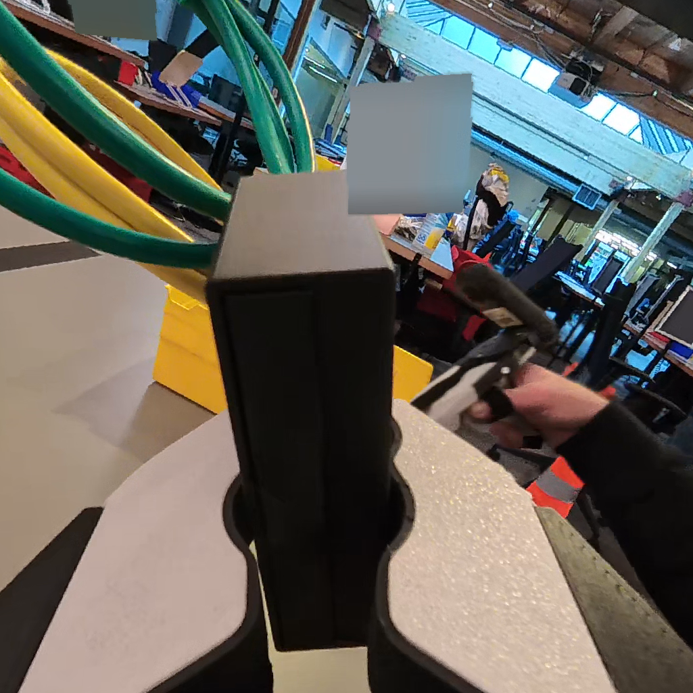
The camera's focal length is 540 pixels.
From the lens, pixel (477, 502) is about 91 mm away.
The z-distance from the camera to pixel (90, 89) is 148 mm.
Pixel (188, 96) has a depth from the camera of 4090 mm.
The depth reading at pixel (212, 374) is 542 mm.
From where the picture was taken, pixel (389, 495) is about 91 mm away.
